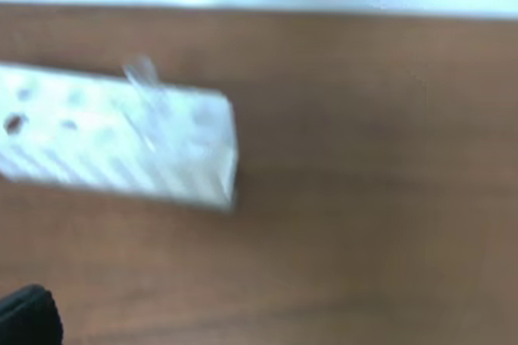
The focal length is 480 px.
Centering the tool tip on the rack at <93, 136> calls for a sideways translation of 14cm to the left.
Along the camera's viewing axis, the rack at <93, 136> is 31cm out.
